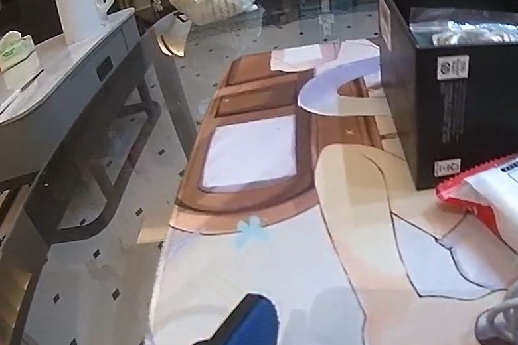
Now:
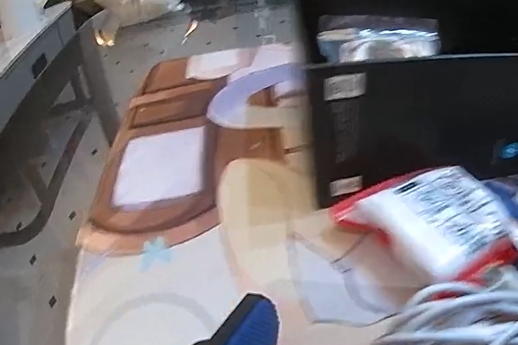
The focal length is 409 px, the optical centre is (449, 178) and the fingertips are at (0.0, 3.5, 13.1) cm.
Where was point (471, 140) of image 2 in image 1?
out of view
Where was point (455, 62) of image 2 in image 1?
out of view
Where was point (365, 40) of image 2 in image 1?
[455, 32]
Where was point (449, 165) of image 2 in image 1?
out of view
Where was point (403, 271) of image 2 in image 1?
[506, 248]
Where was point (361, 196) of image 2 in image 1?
[465, 176]
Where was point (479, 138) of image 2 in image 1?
out of view
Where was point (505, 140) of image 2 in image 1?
out of view
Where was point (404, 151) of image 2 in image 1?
[504, 134]
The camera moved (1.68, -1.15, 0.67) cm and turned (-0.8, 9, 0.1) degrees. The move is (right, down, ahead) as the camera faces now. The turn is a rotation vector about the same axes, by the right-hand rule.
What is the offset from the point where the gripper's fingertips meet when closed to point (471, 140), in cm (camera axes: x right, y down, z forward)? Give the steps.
Match in image 1: out of view, so can't triangulate
Depth ≈ 20.1 cm
Right of the camera = (x - centre x) * depth / focal length = (471 - 449) * 20.1 / 409 = 1.1 cm
Down from the camera = (y - centre y) * depth / focal length = (140 - 178) * 20.1 / 409 = -1.9 cm
Offset = (right, down, depth) - fingertips = (1.1, -1.9, 20.1) - (0.0, 3.5, 13.1) = (1.1, -5.4, 7.0) cm
Is that point where the fingertips would close? no
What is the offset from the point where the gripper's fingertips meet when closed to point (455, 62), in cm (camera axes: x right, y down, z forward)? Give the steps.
Match in image 1: out of view, so can't triangulate
Depth ≈ 16.7 cm
Right of the camera ≈ 0.3 cm
Down from the camera ≈ -4.9 cm
Offset = (right, down, depth) - fingertips = (0.3, -4.9, 16.7) - (0.0, 3.5, 13.1) = (0.3, -8.4, 3.6) cm
Is that point where the fingertips would close? no
